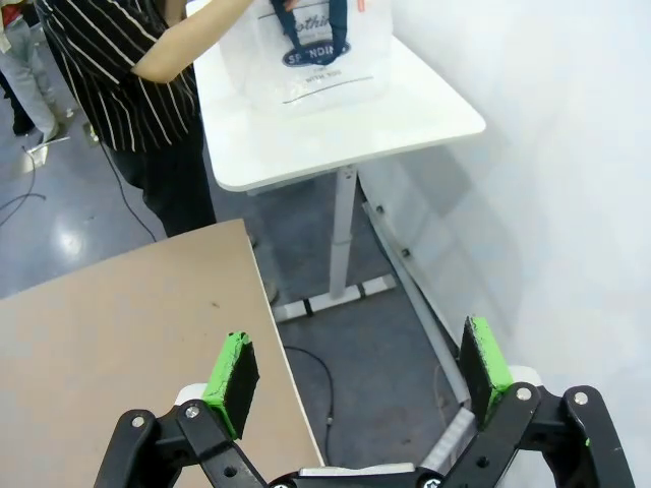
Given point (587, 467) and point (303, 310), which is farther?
point (303, 310)

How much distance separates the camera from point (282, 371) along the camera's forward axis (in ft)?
1.624

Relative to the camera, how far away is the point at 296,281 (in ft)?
5.160

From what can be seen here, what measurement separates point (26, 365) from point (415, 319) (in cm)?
132.3

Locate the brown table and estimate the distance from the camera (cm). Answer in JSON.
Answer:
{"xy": [123, 326], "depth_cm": 53.9}

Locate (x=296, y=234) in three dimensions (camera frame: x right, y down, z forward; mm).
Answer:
(-110, -97, 1721)

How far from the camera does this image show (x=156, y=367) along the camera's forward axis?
0.500 metres

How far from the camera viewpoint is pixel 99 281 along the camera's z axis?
0.591 metres

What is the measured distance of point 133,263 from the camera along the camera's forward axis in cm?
61.2

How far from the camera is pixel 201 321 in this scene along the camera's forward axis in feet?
1.782

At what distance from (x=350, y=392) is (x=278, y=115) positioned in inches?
38.96

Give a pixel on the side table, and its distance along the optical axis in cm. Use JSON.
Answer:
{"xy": [346, 137], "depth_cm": 71.7}

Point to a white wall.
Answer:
[549,151]

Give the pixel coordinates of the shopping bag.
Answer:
(316,48)

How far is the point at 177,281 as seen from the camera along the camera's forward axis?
0.587 m

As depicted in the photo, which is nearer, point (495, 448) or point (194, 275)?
point (495, 448)

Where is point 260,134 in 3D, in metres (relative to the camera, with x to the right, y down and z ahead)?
(-0.121, -0.246, 0.724)

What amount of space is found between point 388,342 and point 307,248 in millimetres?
556

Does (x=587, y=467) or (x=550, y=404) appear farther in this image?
(x=550, y=404)

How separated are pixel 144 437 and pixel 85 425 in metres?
0.518

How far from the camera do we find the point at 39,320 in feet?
1.778
